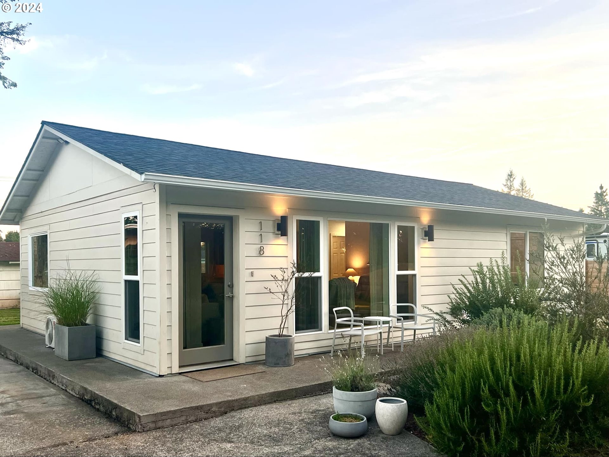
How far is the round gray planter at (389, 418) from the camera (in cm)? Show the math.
Edge pixels: (391, 397), (391, 435)
True size: about 30.4 cm
Size in the image = 435 - 397 = 38 px
Focal length: about 520 px
Depth = focal length * true size / size in the image = 520 * 30.4 / 38 = 416.0 cm
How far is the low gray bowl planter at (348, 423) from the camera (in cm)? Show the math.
Edge pixels: (328, 425), (367, 425)
True size: about 30.9 cm
Size in the image = 367 - 328 = 39 px
Depth = focal length * true size / size in the image = 520 * 30.9 / 39 = 412.0 cm
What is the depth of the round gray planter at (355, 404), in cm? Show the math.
Edge pixels: (332, 402), (376, 402)
True size: about 36.4 cm
Size in the image = 376 - 332 = 44 px
Depth = focal length * true size / size in the image = 520 * 36.4 / 44 = 430.2 cm
